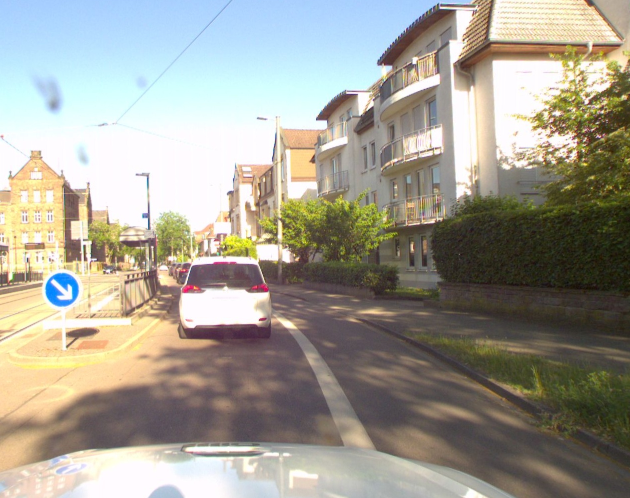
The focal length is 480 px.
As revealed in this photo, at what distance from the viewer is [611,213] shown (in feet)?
30.1

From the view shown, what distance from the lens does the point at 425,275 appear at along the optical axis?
2258 cm

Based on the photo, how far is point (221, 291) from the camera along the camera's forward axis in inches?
342

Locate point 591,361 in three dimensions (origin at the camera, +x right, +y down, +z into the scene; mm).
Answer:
(3300, 1392, 6863)

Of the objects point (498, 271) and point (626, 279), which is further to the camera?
point (498, 271)

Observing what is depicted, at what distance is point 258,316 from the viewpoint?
8921 millimetres

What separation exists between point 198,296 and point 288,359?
7.21 feet

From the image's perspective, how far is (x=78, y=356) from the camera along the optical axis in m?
7.00

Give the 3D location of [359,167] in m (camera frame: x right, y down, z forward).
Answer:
(2.24, -4.66, 29.48)

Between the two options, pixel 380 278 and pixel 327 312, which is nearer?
pixel 327 312

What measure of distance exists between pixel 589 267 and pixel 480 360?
3.51 m

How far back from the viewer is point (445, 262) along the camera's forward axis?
13.5 meters

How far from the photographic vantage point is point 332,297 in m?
18.9

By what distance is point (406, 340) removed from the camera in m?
9.58

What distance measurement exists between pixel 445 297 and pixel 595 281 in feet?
14.4

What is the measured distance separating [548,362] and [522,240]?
4.36 metres

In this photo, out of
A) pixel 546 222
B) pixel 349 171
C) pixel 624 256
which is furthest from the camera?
pixel 349 171

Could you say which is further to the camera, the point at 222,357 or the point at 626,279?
the point at 626,279

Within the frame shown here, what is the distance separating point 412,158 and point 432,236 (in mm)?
8990

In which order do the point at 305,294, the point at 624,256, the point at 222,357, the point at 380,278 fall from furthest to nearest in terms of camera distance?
the point at 305,294 > the point at 380,278 > the point at 624,256 > the point at 222,357

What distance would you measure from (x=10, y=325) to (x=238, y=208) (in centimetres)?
5076

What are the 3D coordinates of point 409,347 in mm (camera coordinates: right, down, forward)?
(1527, 1699, 8916)

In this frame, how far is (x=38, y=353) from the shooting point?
695 centimetres
